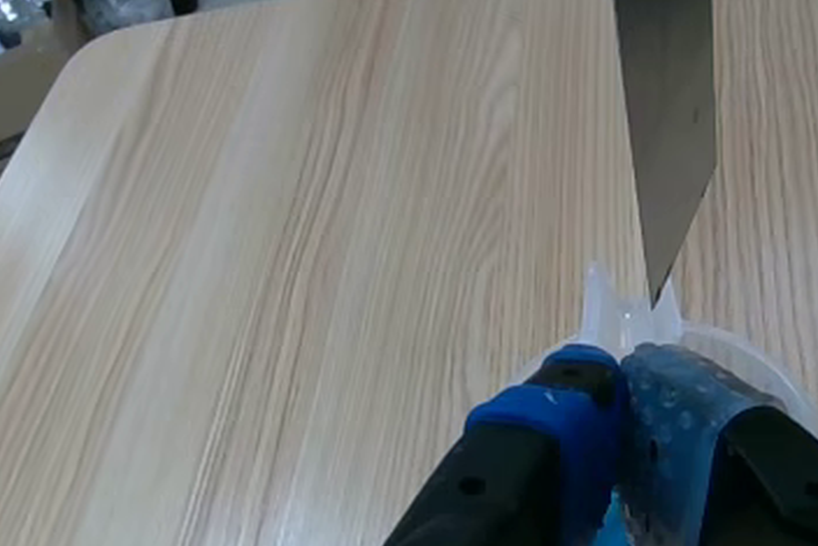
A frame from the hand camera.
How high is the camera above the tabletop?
0.293 m

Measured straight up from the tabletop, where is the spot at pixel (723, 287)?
0.000 m

